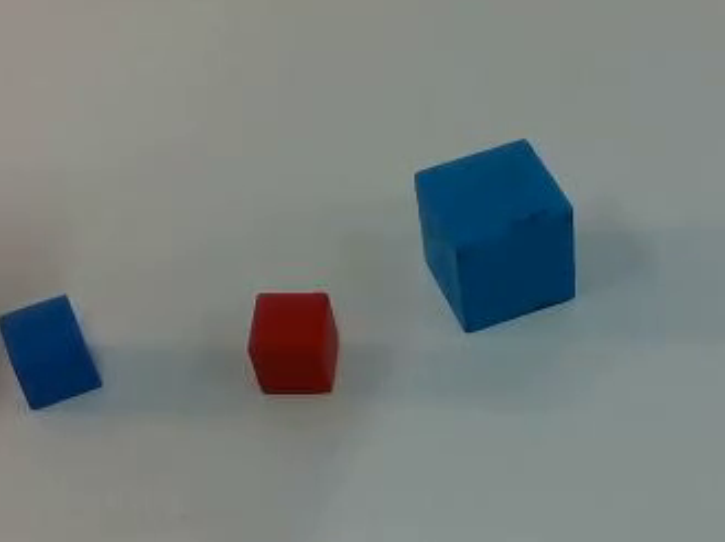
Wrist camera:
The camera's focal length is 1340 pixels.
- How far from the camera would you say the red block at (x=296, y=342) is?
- 51.2 centimetres
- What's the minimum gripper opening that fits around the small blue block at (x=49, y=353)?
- 2.9 centimetres
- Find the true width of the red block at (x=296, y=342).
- 3.5 centimetres
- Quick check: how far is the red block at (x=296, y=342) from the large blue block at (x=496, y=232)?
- 8.7 centimetres
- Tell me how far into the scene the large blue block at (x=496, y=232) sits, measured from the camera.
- 51.1 centimetres
